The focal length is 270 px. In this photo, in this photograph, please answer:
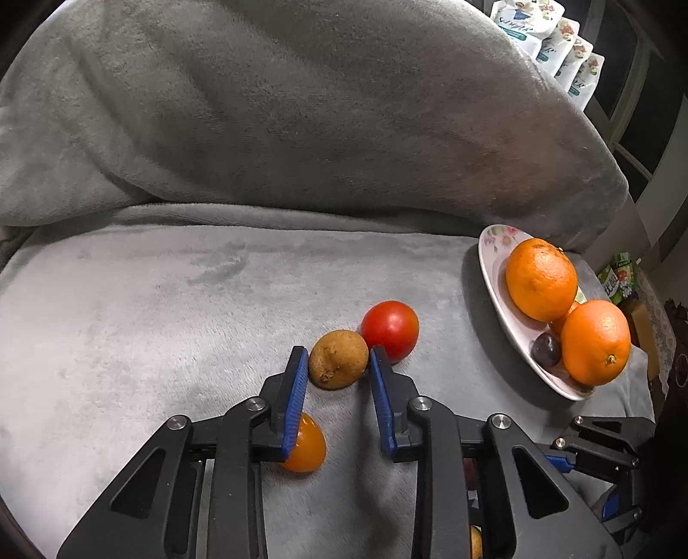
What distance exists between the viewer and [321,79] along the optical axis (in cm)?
10.7

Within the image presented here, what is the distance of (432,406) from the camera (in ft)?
0.244

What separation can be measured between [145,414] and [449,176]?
23.8 cm

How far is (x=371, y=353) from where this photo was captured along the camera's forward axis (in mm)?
117

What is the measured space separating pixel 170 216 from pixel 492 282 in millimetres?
246

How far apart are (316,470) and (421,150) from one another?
0.623 ft

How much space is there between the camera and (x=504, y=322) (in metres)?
0.137

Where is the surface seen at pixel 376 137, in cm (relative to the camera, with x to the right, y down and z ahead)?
(2.3, -9.0, 14.1)

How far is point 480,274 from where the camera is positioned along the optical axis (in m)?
0.206

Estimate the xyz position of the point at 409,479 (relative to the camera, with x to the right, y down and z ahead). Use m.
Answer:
(0.034, 0.094, 0.100)

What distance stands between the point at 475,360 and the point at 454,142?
146 millimetres

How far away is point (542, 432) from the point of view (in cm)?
12.4

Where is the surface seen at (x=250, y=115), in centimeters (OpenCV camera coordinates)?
(-4.8, -9.3, 11.8)

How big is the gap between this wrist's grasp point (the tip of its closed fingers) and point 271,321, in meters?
0.039

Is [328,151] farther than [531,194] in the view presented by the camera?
No

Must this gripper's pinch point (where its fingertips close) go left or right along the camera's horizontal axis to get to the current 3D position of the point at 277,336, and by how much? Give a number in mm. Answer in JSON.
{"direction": "left", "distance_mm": 31}

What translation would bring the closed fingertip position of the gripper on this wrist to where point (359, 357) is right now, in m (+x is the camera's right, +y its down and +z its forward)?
(0.009, -0.003, -0.017)

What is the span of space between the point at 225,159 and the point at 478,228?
0.233m

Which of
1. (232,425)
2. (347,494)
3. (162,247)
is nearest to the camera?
(232,425)

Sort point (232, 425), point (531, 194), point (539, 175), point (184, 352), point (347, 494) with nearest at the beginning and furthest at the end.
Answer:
point (232, 425)
point (347, 494)
point (184, 352)
point (539, 175)
point (531, 194)

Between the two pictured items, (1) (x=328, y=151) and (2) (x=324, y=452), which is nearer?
(2) (x=324, y=452)

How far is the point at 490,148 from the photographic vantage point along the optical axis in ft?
0.498

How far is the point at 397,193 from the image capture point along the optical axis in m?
0.184

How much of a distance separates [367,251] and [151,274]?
146mm

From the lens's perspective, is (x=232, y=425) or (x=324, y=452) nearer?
(x=232, y=425)

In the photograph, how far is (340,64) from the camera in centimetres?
10.1

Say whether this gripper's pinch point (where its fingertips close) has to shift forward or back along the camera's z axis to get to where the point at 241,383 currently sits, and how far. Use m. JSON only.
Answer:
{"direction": "back", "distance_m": 0.019}
